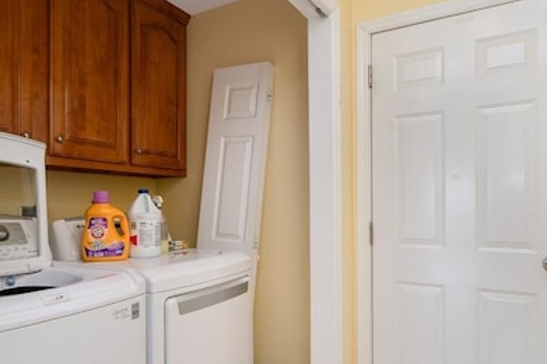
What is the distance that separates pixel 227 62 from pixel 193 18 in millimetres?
403

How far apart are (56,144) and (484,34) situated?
191 cm

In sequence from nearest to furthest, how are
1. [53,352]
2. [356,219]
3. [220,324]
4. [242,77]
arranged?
[53,352] < [220,324] < [356,219] < [242,77]

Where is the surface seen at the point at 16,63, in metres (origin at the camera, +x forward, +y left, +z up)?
(1.58, 1.01, 0.46)

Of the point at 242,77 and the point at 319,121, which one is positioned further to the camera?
the point at 242,77

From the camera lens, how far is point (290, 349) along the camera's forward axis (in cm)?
220

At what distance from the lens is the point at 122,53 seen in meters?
2.08

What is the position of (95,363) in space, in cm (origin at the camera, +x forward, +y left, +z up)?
(114, 54, -55)

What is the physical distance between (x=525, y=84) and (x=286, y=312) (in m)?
1.57

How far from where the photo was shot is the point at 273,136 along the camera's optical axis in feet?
7.71

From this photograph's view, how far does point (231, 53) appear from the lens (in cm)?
251

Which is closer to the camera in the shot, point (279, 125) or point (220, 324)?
point (220, 324)

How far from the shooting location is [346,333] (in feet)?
6.21

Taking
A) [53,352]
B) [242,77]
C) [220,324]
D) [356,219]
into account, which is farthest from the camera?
[242,77]

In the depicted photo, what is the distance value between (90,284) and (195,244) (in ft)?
4.27

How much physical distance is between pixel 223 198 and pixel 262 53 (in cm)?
87

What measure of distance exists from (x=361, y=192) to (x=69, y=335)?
144cm

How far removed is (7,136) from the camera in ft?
4.60

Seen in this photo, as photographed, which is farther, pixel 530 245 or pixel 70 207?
pixel 70 207

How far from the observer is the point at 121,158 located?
204 cm

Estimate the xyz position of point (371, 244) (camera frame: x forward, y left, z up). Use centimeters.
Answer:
(203, -49, -32)

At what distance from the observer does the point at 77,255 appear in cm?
176

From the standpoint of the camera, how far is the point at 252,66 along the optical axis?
7.83 ft
